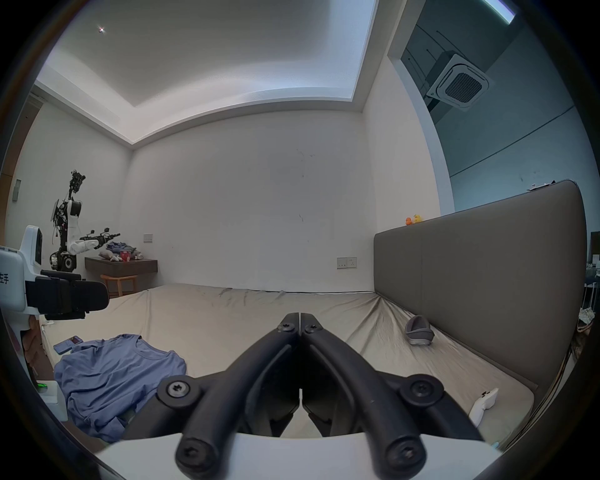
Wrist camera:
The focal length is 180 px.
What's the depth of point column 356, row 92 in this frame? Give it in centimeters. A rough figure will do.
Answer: 131 cm.
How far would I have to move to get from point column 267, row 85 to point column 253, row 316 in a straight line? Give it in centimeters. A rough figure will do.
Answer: 237 cm.
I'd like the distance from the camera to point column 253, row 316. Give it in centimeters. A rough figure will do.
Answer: 92 cm.
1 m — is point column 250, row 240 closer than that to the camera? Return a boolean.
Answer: False
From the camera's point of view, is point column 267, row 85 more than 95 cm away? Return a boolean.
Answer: True
